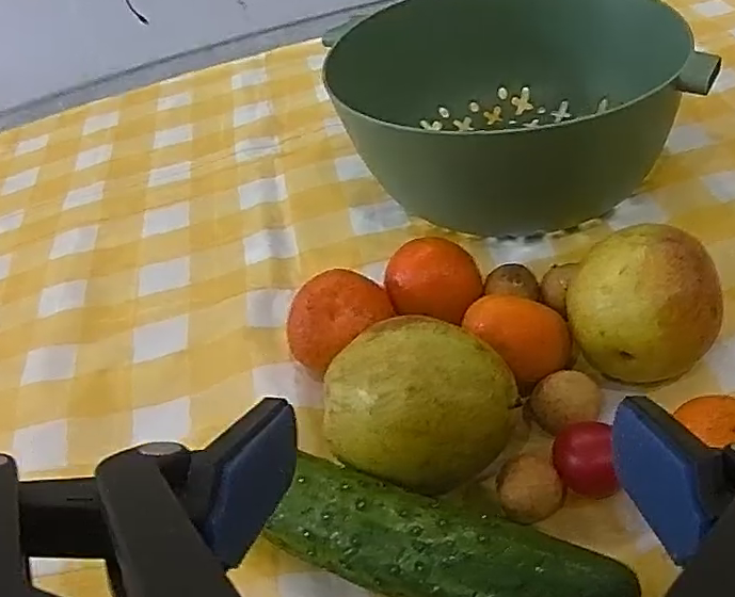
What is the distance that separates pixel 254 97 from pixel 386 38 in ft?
0.540

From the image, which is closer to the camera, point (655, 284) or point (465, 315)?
point (655, 284)

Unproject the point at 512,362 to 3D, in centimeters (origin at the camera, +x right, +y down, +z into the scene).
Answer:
(5.4, 2.5, 29.7)

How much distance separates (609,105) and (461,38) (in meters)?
0.095

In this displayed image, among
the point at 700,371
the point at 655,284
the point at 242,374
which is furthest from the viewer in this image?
the point at 242,374

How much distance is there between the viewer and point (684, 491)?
104 millimetres

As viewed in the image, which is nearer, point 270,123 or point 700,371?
point 700,371

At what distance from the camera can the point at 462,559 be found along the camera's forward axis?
228 mm

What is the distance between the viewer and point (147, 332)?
396 millimetres

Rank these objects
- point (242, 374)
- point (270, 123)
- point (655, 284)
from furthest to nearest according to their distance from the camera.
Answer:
1. point (270, 123)
2. point (242, 374)
3. point (655, 284)

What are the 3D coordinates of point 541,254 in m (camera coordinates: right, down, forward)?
(0.084, -0.021, 0.380)

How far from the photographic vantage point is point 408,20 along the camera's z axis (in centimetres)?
44.0

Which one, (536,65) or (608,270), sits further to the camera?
(536,65)

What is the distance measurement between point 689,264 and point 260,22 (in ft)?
5.338

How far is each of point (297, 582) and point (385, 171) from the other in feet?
0.650

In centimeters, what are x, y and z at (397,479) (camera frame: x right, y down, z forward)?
(0.9, 6.2, 26.8)

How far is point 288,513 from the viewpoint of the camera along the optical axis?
0.259m

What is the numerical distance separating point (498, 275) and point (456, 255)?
2.1 centimetres

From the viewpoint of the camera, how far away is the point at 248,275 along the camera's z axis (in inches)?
16.30

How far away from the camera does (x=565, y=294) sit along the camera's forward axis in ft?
1.067

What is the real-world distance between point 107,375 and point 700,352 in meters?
0.271

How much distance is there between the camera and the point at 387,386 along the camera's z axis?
265mm

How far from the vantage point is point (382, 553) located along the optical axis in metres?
0.241
